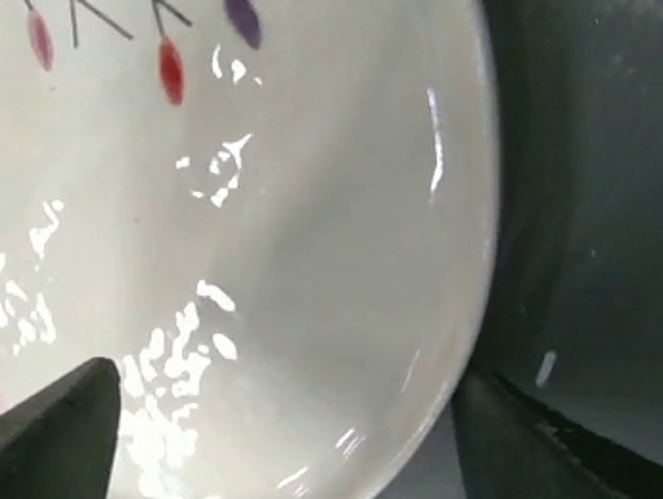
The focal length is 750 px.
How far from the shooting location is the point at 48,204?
0.593 ft

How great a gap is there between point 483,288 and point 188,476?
9.7 centimetres

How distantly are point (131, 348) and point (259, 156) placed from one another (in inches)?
2.52

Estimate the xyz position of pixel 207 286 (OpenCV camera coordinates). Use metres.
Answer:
(-0.027, 0.008, 0.165)

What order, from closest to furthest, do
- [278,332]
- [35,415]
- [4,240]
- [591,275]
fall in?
[35,415] < [591,275] < [278,332] < [4,240]

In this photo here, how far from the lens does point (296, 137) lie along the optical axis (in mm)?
144

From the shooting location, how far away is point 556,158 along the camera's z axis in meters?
0.13

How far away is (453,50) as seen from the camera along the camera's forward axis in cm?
12.3

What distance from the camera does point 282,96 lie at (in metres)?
0.14

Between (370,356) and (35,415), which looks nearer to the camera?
(35,415)

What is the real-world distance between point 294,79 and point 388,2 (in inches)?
0.92

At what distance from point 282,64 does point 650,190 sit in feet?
0.22

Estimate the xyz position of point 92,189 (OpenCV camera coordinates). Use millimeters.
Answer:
(-55, -14, 173)

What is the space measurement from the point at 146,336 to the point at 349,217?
65 mm

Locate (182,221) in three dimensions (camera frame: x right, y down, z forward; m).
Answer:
(-0.032, -0.006, 0.163)

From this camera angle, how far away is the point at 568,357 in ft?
0.46

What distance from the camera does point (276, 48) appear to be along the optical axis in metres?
0.14

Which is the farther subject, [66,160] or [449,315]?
[66,160]

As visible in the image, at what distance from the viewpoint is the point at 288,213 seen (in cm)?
15.0

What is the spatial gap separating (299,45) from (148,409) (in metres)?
0.10

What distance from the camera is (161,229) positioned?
0.17 m

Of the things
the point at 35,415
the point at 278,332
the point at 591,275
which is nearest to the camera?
the point at 35,415

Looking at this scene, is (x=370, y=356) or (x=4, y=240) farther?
(x=4, y=240)
